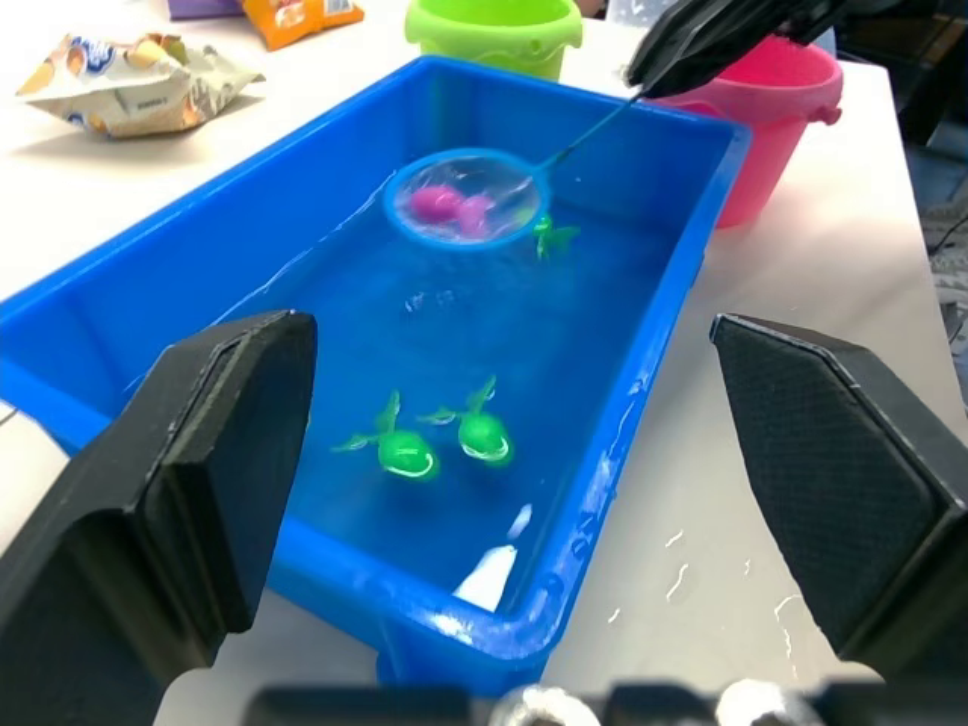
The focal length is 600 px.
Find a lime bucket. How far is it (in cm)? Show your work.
Location: (522, 37)
Edge pixels: (407, 40), (581, 40)
Apparent size = 581 − 407 = 174 px
Real size ≈ 11.4 cm
Depth = focal length × real size / apparent size = 600 × 11.4 / 174 = 39.3 cm
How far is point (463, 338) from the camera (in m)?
0.281
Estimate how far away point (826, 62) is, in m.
0.351
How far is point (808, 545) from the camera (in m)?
0.075
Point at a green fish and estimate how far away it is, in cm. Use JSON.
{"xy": [404, 454], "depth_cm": 21.4}
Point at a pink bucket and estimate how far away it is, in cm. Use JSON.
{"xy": [791, 94], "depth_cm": 30.6}
